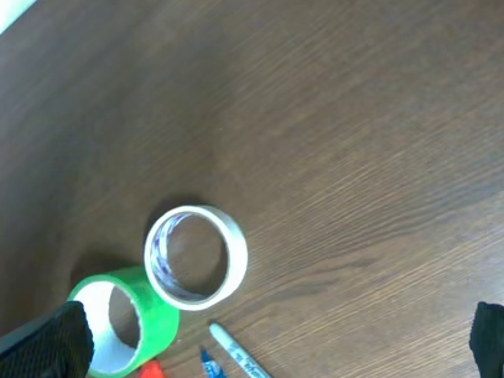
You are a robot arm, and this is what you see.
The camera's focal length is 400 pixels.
Q: Dragging the green tape roll to the left in the image: away from the centre or toward the centre?
A: away from the centre
Q: Compared with the spot now at the image centre, does the green tape roll slip out of the picture earlier or later when the camera turns right?
A: earlier
